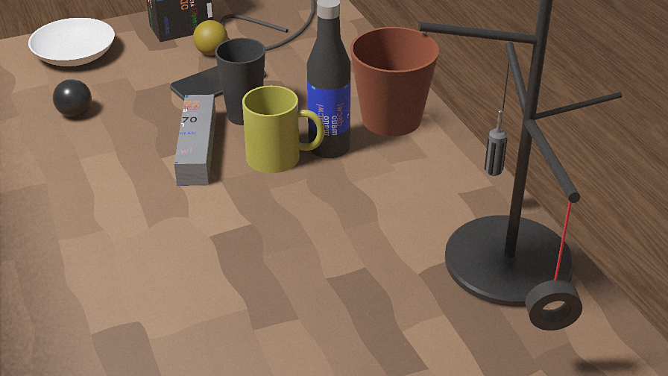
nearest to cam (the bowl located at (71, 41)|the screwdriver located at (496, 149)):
the screwdriver
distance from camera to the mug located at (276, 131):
1.34 m
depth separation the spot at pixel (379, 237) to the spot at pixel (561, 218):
1.50 m
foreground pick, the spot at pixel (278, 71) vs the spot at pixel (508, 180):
the spot at pixel (508, 180)
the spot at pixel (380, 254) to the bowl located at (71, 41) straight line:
0.72 m
